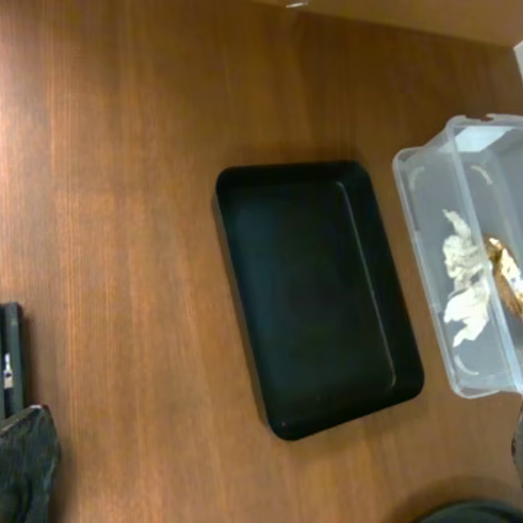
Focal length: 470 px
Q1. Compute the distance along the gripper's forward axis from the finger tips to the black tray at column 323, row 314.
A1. approximately 37.3 centimeters

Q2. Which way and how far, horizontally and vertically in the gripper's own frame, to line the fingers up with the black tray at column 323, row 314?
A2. right 3.5 centimeters, then down 21.0 centimeters

